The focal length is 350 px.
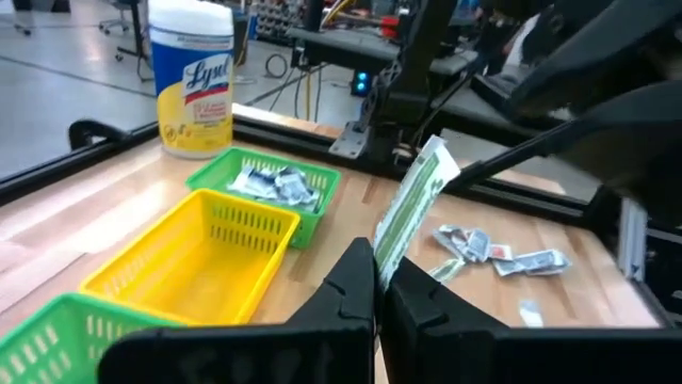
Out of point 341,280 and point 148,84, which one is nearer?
point 341,280

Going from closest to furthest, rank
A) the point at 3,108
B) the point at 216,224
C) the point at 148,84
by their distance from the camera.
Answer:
the point at 216,224 < the point at 3,108 < the point at 148,84

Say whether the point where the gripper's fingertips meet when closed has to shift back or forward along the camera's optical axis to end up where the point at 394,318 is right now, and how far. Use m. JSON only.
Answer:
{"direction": "back", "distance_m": 0.032}

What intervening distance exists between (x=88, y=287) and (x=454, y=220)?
0.427m

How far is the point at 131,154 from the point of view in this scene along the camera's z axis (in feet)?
1.666

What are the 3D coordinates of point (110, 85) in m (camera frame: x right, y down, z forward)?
(-2.285, -1.066, 3.337)

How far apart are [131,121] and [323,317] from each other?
3252 millimetres

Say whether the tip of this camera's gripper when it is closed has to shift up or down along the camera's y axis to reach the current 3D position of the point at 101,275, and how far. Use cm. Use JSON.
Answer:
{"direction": "down", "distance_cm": 3.9}

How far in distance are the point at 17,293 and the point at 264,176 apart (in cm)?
23.8

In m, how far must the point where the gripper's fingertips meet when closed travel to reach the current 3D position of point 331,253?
0.290

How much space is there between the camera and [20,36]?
4.100 metres

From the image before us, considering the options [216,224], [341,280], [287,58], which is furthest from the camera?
[287,58]

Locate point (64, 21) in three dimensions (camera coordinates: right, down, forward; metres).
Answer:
(-4.095, -2.533, 5.000)

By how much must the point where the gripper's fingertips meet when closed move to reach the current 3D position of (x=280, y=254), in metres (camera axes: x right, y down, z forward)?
(-0.064, 0.032, 0.186)

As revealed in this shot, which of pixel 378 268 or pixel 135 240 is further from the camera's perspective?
pixel 135 240

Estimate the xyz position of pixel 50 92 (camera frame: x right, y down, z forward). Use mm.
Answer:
(-2540, -888, 2952)

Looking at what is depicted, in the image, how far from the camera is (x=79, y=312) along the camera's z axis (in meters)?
0.224

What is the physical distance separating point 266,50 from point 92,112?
2761mm

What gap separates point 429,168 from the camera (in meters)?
0.086

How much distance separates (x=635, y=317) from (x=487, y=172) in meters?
0.261

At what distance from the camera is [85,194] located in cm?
40.8

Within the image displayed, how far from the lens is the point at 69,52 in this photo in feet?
13.069

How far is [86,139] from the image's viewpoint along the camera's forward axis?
0.496 metres

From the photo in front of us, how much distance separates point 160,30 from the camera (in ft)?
1.443

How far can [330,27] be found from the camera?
1.025 metres

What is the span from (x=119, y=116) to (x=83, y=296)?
10.248ft

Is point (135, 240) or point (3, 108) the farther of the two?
point (3, 108)
